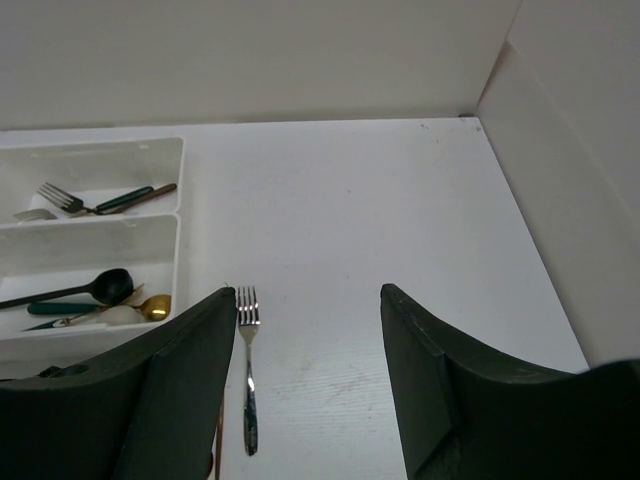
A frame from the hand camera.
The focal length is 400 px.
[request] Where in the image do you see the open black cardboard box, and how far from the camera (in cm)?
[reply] No open black cardboard box in this image
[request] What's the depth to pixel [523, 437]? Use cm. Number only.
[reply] 5.0
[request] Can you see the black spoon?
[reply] Yes
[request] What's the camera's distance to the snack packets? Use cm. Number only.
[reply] Not in the image
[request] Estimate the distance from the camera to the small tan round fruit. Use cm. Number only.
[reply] Small tan round fruit not found
